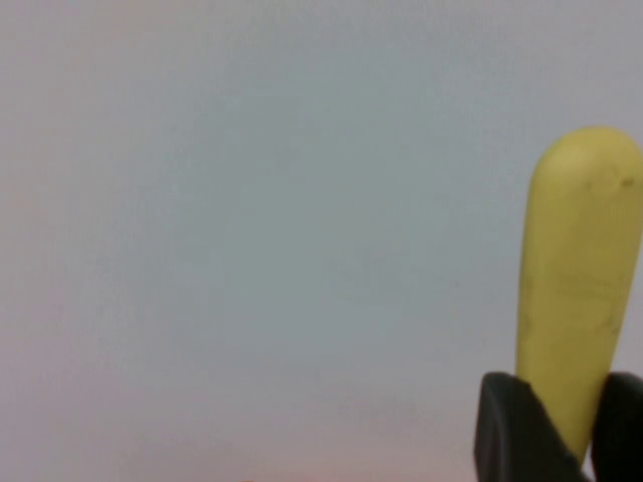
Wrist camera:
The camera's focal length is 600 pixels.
What's the length of the vector from the surface at (92,227) to the surface at (601,427)?
A) 34cm
B) 70cm
C) 16cm
Answer:
A)
Give me the direct distance from the surface at (114,61) to the surface at (63,388).
A) 13cm
B) 22cm
C) 7cm
D) 39cm
Answer:
B)
How far is the surface at (114,61) from where the picture was taken?
A) 18cm
B) 139cm
C) 70cm
D) 35cm
Answer:
D)
Give an estimate of the distance between the surface at (89,186) and the surface at (317,368).
A) 39cm
B) 18cm
Answer:
B)
Tell me how far into the scene the surface at (89,186) sits, measured from the camera.
A) 60cm
B) 24cm
C) 15cm
D) 38cm
Answer:
D)
